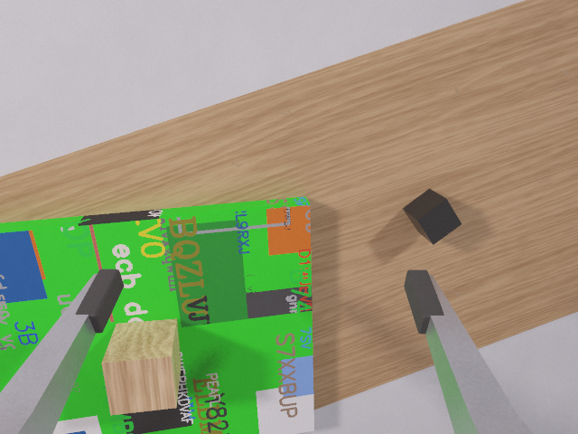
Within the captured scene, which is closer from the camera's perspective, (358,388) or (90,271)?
(90,271)

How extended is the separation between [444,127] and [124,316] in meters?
0.20

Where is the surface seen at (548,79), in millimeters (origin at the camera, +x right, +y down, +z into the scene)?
(138, -73, 220)

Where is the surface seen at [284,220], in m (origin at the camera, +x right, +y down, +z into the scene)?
(-0.002, 0.002, 0.211)

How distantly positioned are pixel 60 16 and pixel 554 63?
240 millimetres

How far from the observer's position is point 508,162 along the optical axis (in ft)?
0.77

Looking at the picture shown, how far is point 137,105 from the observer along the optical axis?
19.2 centimetres

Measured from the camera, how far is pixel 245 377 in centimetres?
24.2

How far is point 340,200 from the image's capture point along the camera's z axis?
225mm

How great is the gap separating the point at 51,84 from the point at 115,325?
12.0 centimetres

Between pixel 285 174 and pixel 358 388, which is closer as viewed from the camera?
pixel 285 174

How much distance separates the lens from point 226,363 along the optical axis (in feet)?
0.78

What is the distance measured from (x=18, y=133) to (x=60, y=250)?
2.23 inches

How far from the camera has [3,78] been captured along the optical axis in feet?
0.59

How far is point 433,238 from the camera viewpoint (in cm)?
22.1

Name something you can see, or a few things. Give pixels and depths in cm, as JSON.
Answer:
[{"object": "block", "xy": [143, 366], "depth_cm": 19.2}, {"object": "cube", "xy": [432, 216], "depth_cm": 21.6}, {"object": "book", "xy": [190, 279], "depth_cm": 21.4}]

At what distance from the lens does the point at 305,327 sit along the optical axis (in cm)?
23.7

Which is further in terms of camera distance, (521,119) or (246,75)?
(521,119)
